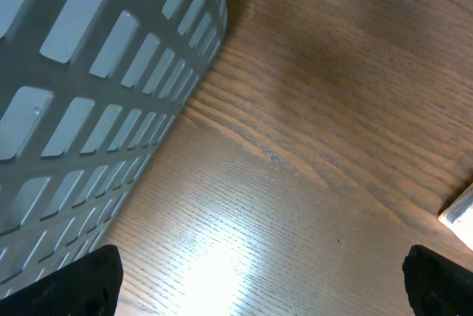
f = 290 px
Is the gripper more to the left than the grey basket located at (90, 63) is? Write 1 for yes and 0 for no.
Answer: 0
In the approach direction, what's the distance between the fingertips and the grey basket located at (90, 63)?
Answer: The grey basket located at (90, 63): 50 millimeters.
